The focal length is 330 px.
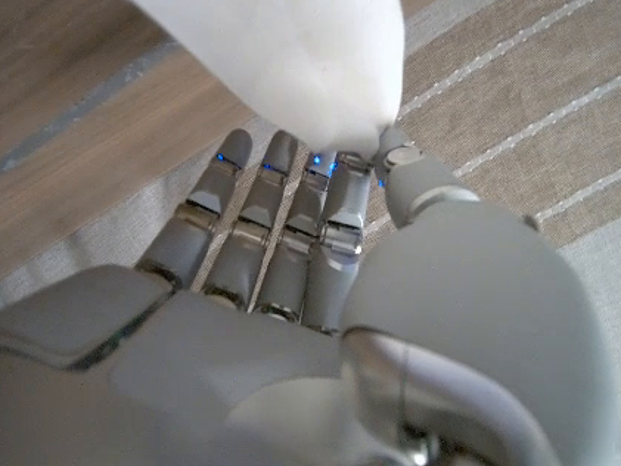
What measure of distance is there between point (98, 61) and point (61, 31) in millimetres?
31

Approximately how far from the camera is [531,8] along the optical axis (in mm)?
421

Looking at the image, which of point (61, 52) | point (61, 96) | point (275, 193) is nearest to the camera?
point (275, 193)

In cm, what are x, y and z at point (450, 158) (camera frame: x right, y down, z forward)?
(19.5, -9.5, 45.4)

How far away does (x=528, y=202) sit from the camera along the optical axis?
45.8 cm

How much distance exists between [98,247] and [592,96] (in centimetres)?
72.5

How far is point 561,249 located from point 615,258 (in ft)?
0.260

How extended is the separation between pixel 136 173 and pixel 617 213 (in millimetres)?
643

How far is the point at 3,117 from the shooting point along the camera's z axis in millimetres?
179

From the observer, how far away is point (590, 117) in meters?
0.437

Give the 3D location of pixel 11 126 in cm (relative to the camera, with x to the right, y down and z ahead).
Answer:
(-17.0, -5.6, 18.9)

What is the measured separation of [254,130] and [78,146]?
23.8 centimetres

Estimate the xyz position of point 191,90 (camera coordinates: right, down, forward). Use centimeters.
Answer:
(-9.9, -10.9, 27.3)

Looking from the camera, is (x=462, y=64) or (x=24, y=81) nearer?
(x=24, y=81)

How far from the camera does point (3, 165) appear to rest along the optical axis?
0.222 meters

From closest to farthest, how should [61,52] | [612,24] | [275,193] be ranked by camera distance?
[275,193] < [61,52] < [612,24]

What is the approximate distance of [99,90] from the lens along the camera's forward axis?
0.667ft

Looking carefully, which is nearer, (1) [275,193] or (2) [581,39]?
(1) [275,193]

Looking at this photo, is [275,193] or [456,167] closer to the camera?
[275,193]

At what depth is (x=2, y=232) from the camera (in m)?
0.334

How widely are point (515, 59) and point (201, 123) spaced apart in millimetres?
409

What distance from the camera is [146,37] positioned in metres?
0.181

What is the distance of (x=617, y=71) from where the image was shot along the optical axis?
42.6 cm
